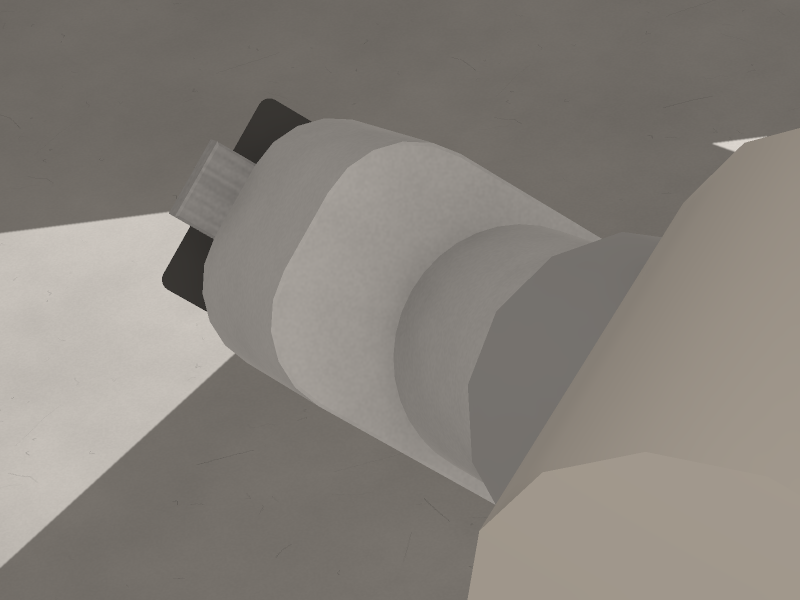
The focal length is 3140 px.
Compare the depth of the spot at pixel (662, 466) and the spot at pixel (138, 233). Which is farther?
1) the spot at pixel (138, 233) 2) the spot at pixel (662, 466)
1
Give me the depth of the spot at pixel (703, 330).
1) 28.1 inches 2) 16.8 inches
2
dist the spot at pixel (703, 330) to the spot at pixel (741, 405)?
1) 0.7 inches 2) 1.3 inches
1
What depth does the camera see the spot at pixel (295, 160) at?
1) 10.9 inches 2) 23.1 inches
2
